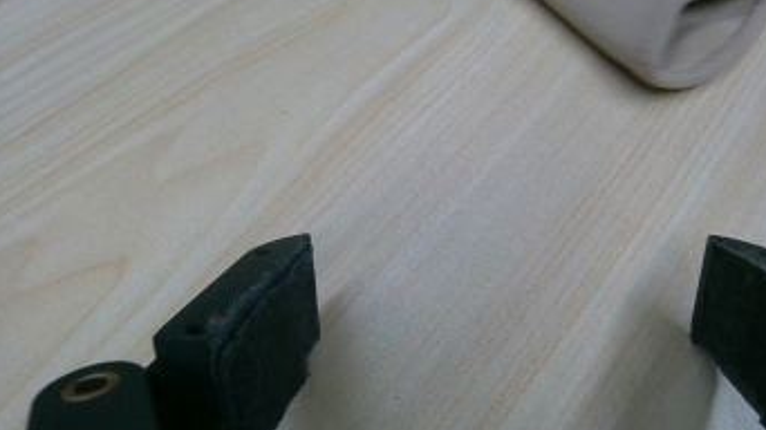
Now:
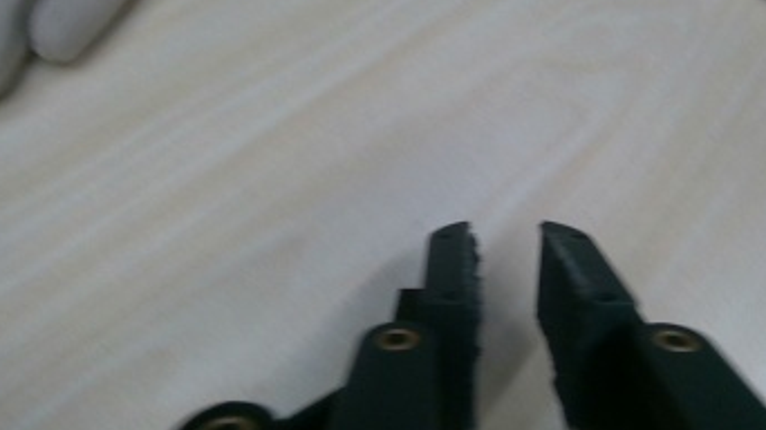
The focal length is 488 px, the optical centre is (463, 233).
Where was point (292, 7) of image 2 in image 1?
out of view
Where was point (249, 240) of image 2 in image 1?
[124, 146]
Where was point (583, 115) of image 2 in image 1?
[448, 10]
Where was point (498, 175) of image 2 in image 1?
[364, 67]
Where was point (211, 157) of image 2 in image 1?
[90, 83]
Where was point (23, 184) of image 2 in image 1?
out of view
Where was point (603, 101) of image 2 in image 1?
out of view
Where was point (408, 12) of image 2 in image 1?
out of view
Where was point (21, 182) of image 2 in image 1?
out of view
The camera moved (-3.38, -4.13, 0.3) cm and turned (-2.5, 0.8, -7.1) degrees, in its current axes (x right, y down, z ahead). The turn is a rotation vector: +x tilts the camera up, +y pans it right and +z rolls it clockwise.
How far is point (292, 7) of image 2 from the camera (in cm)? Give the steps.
Match in image 1: out of view, so can't triangulate
Depth ≈ 15.7 cm
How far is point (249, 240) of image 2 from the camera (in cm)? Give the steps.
Match in image 1: (124, 146)
Lens distortion: small
With the camera's turn undone = (124, 146) rotated by (2.5, -0.8, 7.1) degrees = (125, 80)
Shift in y = 80 − 240 = -160 px
Pixels from centre = 80 − 233 = -153 px
Depth = (focal length × move down − pixels from centre × move ahead) ÷ shift = (488 × (-4.13) − (-153) × 0.3) ÷ (-160) = (-2015.44 − (-45.9)) ÷ (-160) = -1969.54 ÷ (-160) = 12.3 cm
